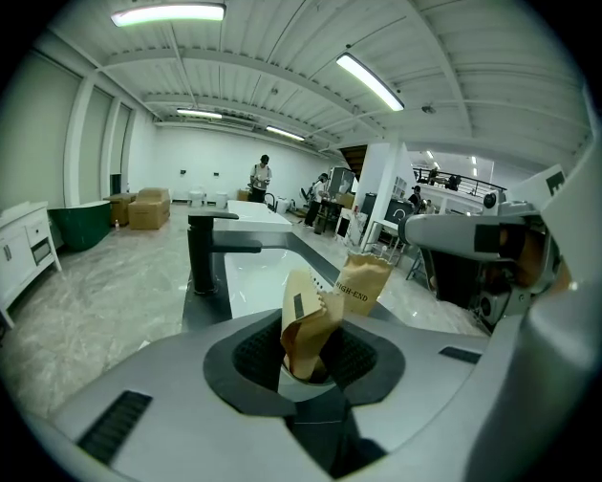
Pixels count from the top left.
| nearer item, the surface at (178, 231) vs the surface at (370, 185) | The surface at (178, 231) |
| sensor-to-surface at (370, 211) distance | 380 centimetres |
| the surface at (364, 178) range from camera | 393 centimetres |
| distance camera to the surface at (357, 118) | 251 centimetres |
